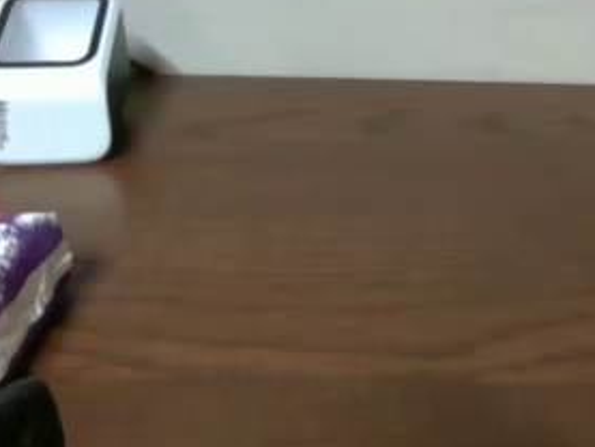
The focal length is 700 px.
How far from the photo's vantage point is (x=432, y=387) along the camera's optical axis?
313 millimetres

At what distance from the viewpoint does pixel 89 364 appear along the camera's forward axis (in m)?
0.342

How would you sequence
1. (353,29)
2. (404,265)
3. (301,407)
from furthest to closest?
(353,29) → (404,265) → (301,407)

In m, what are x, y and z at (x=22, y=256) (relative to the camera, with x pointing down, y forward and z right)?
(0.014, 0.332, -0.120)

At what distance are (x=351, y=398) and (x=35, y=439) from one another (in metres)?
0.232

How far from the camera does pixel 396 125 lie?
529 millimetres

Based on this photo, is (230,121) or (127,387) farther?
(230,121)

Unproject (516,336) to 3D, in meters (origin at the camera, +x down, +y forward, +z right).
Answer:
(0.055, 0.334, 0.108)

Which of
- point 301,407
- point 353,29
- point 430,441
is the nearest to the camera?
point 430,441

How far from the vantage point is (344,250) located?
15.81 inches

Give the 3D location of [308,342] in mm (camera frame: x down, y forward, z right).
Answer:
(57, 342, 7)

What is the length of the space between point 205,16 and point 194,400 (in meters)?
0.373

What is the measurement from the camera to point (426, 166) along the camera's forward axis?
0.474 metres

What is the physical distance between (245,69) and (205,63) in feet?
0.116

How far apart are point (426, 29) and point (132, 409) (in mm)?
397

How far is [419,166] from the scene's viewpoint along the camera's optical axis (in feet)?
1.557

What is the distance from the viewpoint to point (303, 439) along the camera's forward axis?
0.971 ft

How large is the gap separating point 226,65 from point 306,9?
0.087 meters

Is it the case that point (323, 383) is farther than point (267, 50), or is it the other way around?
point (267, 50)

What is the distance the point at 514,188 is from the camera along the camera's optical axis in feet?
1.467

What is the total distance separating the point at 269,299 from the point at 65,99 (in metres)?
0.205

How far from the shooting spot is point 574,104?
0.547 m

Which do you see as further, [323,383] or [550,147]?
[550,147]
